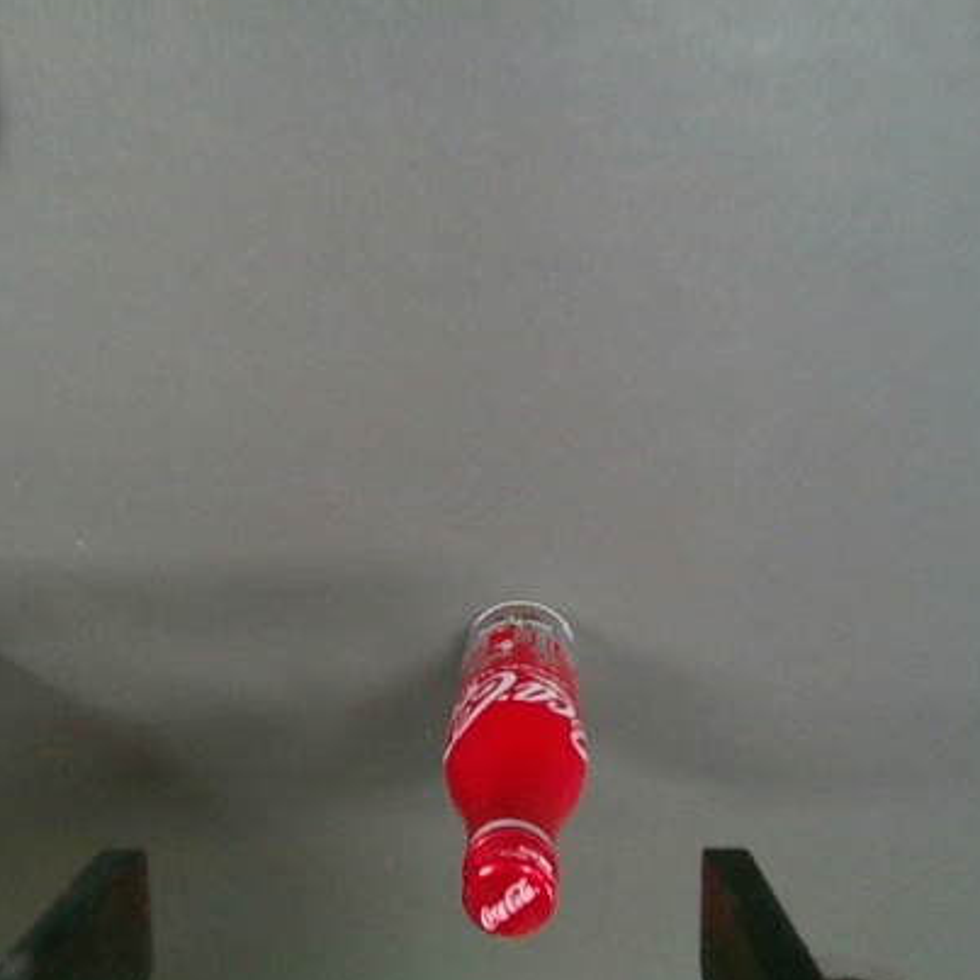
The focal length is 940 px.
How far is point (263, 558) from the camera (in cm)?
43.7
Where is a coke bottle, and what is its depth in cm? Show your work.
Location: (519, 738)
Endpoints: (447, 757), (583, 781)
Apparent size = sqrt((583 - 447)**2 + (781 - 757)**2) = 138 px
Actual size ~ 4.8 cm
Distance from the camera = focal length * actual size / apparent size = 940 * 4.8 / 138 = 32.7 cm
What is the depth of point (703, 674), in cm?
44.5
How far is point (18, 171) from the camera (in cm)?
39.4
